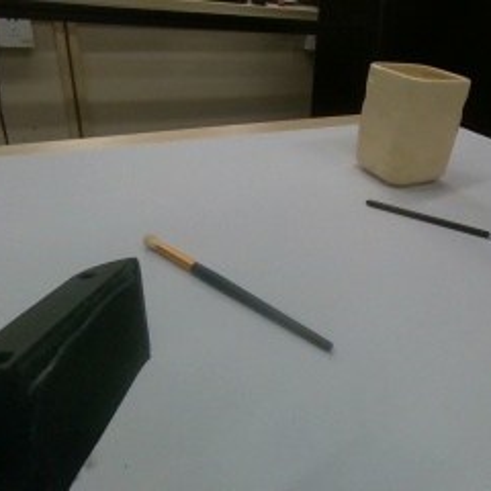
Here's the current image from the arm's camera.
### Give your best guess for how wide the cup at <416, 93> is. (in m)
Roughly 0.098 meters.

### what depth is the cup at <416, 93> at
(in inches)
It's 16.2 inches away.

